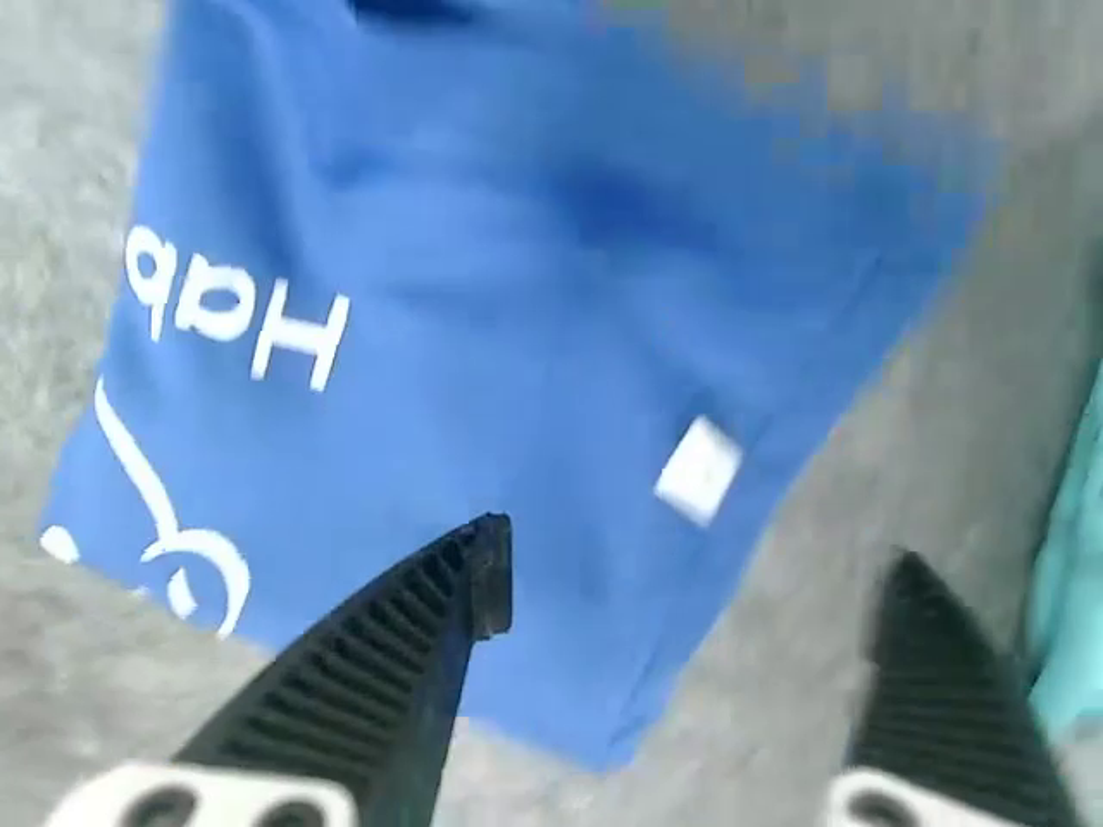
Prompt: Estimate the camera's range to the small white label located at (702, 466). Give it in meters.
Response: 0.19m

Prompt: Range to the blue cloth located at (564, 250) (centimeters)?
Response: 17cm

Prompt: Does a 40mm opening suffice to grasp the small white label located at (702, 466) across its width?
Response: yes

